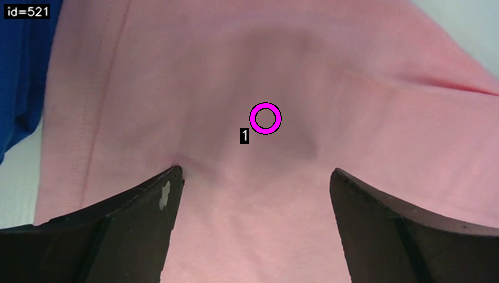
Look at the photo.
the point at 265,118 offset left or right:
0.6 centimetres to the right
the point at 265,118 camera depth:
14.8 centimetres
